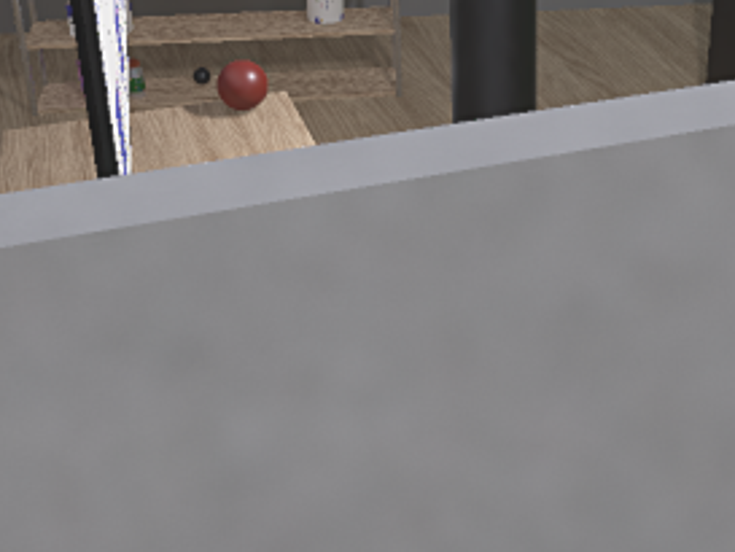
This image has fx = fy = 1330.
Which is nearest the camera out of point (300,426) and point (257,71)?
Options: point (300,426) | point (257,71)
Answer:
point (300,426)
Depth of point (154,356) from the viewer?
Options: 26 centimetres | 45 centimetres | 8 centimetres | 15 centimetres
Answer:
26 centimetres
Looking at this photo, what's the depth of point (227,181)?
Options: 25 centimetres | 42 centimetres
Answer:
25 centimetres
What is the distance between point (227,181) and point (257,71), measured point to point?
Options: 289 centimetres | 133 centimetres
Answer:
133 centimetres
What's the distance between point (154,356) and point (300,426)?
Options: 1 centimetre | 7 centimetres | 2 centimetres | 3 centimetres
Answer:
3 centimetres
